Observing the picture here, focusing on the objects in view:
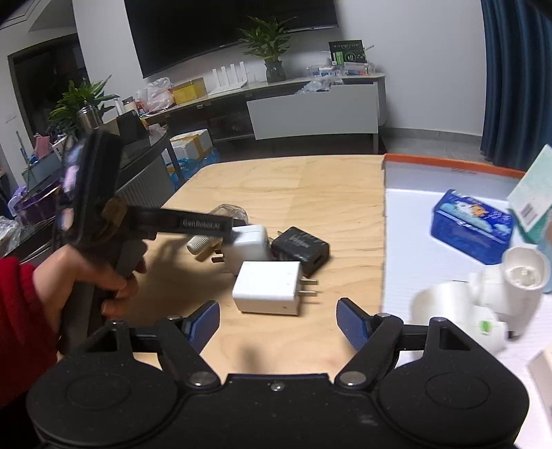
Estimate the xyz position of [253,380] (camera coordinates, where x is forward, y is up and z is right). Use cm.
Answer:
(5.6, -3.3, -0.7)

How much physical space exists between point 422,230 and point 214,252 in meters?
0.222

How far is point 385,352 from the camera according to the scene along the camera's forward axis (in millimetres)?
67

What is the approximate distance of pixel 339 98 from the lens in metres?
0.936

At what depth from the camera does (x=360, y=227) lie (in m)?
0.260

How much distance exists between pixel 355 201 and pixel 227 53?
1.512m

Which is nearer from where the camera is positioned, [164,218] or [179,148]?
[164,218]

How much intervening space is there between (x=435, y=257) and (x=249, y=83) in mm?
1487

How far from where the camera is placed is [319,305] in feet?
0.649

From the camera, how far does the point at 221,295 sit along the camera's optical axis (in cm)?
22.7

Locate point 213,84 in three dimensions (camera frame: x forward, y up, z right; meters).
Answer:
(1.377, 1.033, -0.433)

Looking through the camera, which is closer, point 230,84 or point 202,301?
point 202,301

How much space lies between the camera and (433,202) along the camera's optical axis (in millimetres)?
262

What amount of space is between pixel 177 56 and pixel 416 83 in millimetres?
1487

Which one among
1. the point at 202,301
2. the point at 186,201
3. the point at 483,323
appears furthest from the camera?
the point at 186,201

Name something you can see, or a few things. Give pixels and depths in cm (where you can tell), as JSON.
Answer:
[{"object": "blue tin", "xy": [471, 226], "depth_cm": 18.1}, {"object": "black adapter", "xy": [299, 249], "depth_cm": 22.1}, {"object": "bottle", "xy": [229, 211]}, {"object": "white charger", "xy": [250, 247], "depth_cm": 21.5}, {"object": "flat white plug", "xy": [268, 292], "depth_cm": 18.6}, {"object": "teal box", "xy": [533, 197]}]

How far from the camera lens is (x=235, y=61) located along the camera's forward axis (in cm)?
125.4

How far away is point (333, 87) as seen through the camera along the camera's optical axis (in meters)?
0.907
